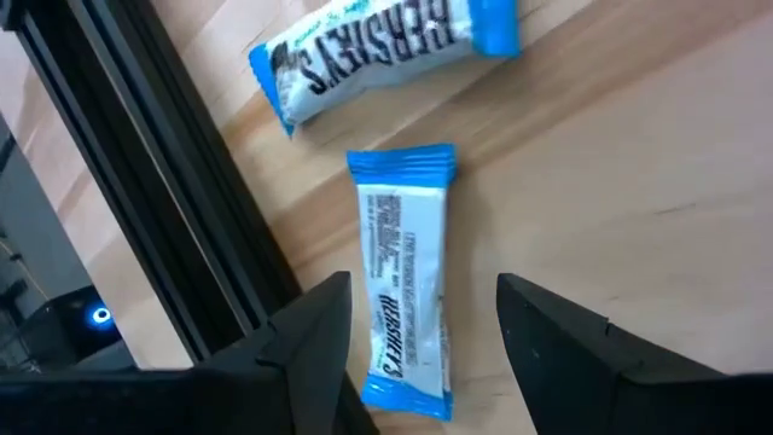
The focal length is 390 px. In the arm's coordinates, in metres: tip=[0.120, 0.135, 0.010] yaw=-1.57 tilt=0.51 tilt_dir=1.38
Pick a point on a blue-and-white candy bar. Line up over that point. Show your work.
Blue-and-white candy bar: at (405, 272)
Spot straight below the gripper: (444, 272)
Error right in the picture ≈ -0.013 m
Error up in the picture ≈ -0.002 m
Picture right, in the arm's axes = (cos(yaw), sin(yaw)) = (cos(-1.57), sin(-1.57)) = (0.001, -1.000)
Picture up, in the arm's axes = (-sin(yaw), cos(yaw)) = (1.000, 0.001)
Move = error right · picture right + error up · picture up = -0.013 · (0.001, -1.000) + (-0.002) · (1.000, 0.001) = (-0.002, 0.013) m
Target = tip + move = (0.120, 0.135) + (-0.002, 0.013) = (0.118, 0.148) m
Distance to move = √((-0.002)² + 0.013²) = 0.013 m
Lined up before moving (within 0.02 m)? 0.013 < 0.02, so yes
